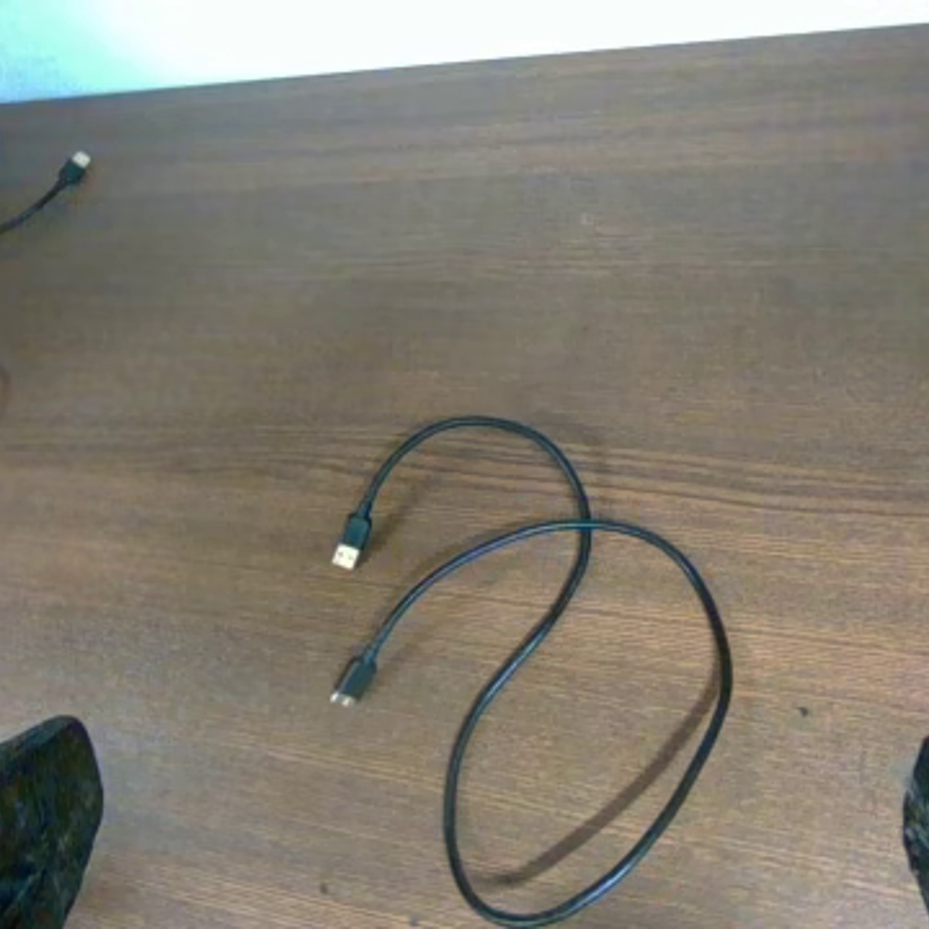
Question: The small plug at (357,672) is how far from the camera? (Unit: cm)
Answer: 45.6

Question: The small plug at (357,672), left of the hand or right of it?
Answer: left

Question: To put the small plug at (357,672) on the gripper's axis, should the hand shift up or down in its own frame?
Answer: down

